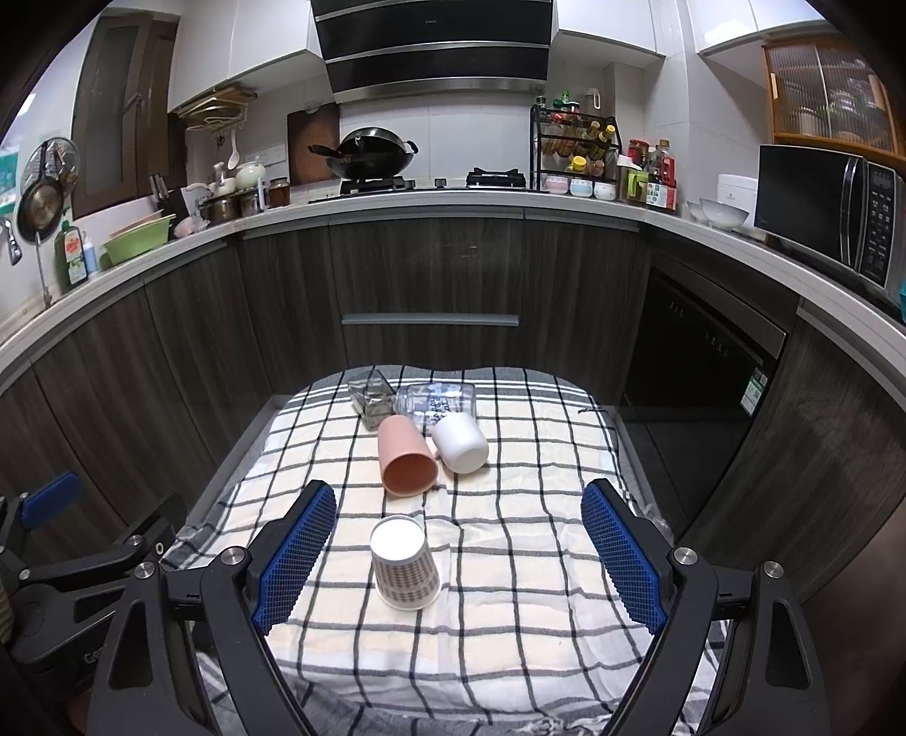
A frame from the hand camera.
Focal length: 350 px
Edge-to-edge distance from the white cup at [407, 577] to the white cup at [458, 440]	14.8 cm
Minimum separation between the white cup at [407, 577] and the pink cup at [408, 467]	10.6 cm
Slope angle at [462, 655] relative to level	0 degrees
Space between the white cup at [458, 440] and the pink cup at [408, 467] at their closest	1.6 cm
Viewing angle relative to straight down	60 degrees
